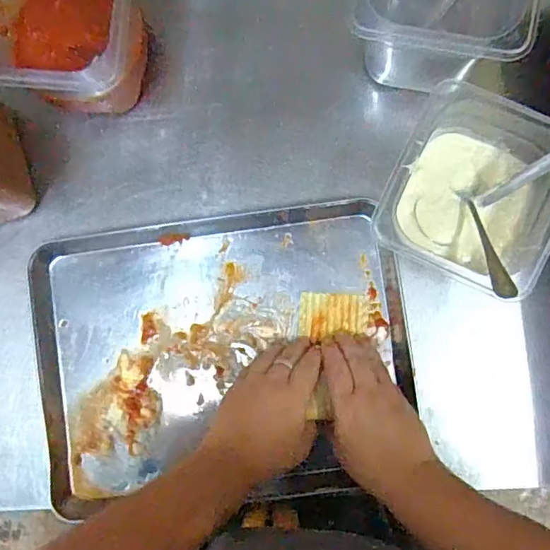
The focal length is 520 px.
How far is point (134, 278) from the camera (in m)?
0.55
